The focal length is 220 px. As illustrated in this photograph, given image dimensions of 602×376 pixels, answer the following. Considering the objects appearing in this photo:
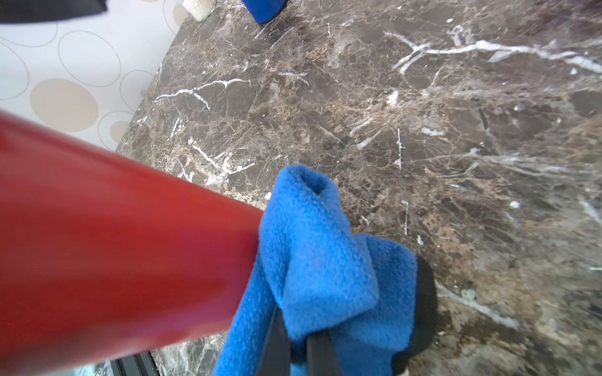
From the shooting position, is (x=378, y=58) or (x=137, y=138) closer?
(x=378, y=58)

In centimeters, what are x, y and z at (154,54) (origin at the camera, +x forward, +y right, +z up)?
(57.8, -38.6, 32.8)

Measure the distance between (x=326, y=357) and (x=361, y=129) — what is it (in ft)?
0.586

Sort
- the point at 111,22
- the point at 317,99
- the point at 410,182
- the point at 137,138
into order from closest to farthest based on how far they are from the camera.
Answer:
the point at 410,182
the point at 317,99
the point at 137,138
the point at 111,22

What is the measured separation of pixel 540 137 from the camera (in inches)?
5.53

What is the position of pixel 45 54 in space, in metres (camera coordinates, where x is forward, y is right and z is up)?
(0.447, -0.522, 0.254)

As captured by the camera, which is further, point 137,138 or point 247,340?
point 137,138

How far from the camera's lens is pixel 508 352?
0.120m

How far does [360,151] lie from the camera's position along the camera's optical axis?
0.656 feet

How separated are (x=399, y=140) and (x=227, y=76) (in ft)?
0.971

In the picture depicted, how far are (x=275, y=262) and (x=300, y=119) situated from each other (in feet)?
0.639

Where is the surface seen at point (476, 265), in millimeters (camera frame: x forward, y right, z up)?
(138, 109, -45)

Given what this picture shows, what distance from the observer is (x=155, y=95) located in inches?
19.33

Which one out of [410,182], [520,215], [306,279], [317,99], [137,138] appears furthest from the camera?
[137,138]

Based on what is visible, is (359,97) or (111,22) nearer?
(359,97)

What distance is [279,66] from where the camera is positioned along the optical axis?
0.975ft

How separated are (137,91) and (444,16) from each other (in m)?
0.678

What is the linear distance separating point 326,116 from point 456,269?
0.542 ft

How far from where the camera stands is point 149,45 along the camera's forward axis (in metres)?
0.566

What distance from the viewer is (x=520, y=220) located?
134 mm

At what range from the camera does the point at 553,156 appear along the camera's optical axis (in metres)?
0.135

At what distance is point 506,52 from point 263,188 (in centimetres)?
22.9

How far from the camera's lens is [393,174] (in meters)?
0.180
